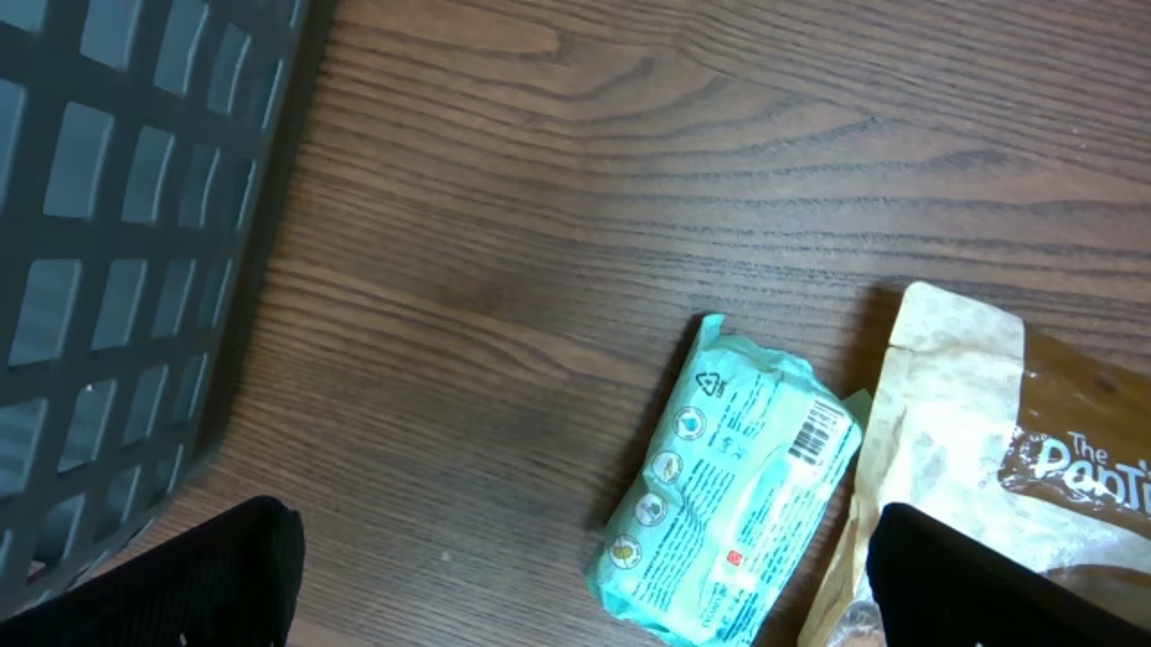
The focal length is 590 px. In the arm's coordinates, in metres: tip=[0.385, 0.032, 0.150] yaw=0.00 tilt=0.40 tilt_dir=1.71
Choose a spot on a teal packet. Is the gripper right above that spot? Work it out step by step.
Teal packet: at (713, 523)
Where the gripper would land: (596, 382)
Error right in the image: about 0.047 m
Error up in the image: about -0.051 m
Image right, in the arm's axes = (cos(yaw), sin(yaw)) = (cos(0.00), sin(0.00)) = (1.000, 0.000)
Image up, in the arm's axes = (-sin(yaw), cos(yaw)) = (0.000, 1.000)
Move = error right * image right + error up * image up = 0.047 * (1.000, 0.000) + (-0.051) * (0.000, 1.000) = (0.047, -0.051) m
New position = tip + move = (0.385, 0.032) + (0.047, -0.051) = (0.432, -0.019) m
Length of the move = sqrt(0.047^2 + (-0.051)^2) = 0.069 m
Lined up (within 0.02 m)? 0.069 >= 0.02, so no
